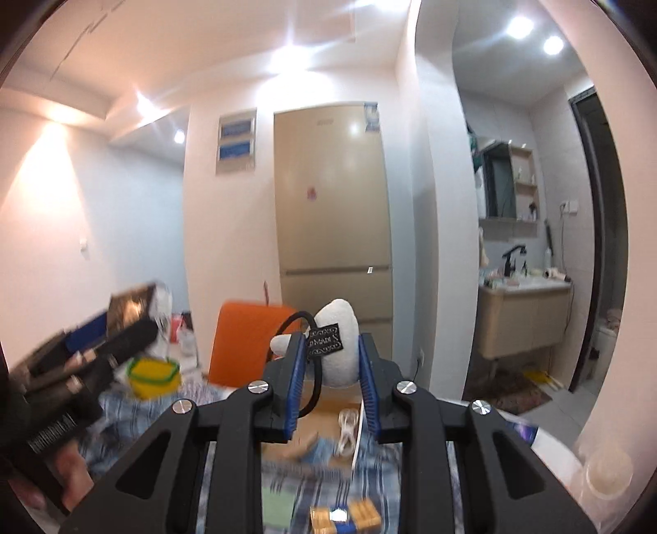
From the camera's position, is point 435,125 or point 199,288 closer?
point 435,125

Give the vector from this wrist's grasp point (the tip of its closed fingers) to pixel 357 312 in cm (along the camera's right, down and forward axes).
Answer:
(13.8, 13.8, 103.5)

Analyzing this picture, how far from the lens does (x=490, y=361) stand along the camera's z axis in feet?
5.310

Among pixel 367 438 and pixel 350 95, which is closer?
pixel 367 438

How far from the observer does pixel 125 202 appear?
2185mm

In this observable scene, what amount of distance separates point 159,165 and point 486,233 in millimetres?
3797

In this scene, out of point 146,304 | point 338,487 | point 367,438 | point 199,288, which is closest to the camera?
point 146,304

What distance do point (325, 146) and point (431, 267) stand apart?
83.7 cm

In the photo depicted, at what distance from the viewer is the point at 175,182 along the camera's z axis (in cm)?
301.0

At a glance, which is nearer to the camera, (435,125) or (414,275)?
(435,125)

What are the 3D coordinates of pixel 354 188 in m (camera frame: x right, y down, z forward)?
(0.120, -0.390, 1.096)

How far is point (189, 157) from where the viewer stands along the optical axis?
5.425ft

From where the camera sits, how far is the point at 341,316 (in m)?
0.120

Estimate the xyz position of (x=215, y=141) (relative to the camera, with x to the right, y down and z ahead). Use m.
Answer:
(-0.866, -1.028, 1.621)

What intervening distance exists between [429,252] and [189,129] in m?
2.071

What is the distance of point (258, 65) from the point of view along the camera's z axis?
1372 millimetres

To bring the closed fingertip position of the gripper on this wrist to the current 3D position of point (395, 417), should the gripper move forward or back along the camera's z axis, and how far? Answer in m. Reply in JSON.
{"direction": "back", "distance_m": 0.061}

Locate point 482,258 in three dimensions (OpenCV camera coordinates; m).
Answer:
(0.827, -0.087, 1.169)

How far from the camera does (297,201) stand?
1.123 metres

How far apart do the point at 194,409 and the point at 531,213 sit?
2.205 meters

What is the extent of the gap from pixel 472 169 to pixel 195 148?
6.440 ft

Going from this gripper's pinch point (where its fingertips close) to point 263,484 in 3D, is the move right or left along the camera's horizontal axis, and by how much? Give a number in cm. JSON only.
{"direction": "left", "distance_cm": 10.3}

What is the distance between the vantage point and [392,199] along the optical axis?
1.597 metres

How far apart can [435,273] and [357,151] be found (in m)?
0.731

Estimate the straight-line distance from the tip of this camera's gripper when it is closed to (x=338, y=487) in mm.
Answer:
331

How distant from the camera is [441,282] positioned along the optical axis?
1.192m

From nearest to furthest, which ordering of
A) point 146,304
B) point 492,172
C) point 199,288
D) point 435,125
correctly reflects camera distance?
1. point 146,304
2. point 435,125
3. point 492,172
4. point 199,288
